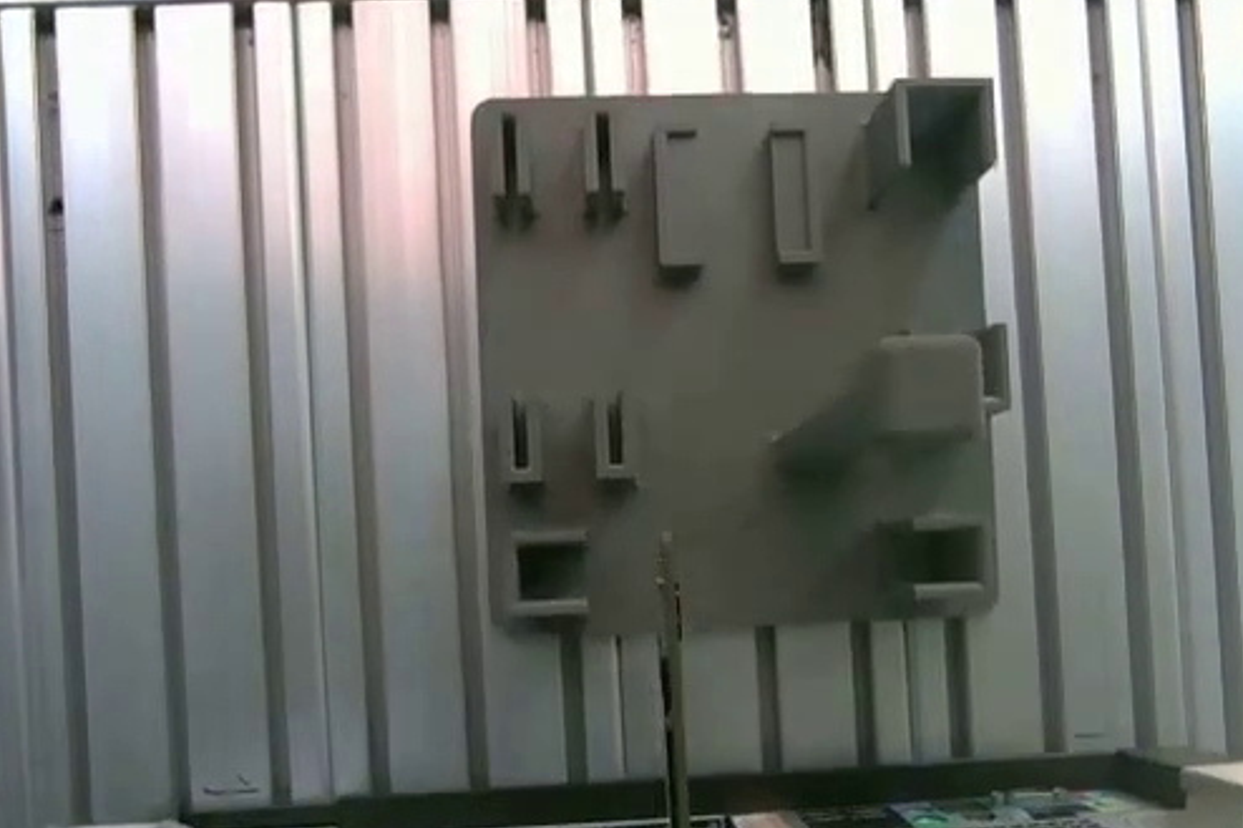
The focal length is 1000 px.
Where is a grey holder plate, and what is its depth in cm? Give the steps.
Pixel: (741, 356)
Edge pixels: (731, 95), (755, 626)
Apparent span = √((755 − 731)² + (626 − 95)²) = 532 px
Actual span ≈ 21.5 cm
Distance = focal length × actual span / apparent span = 1000 × 21.5 / 532 = 40.4 cm
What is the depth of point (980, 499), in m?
0.406
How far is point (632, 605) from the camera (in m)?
0.400
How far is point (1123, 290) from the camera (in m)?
0.419
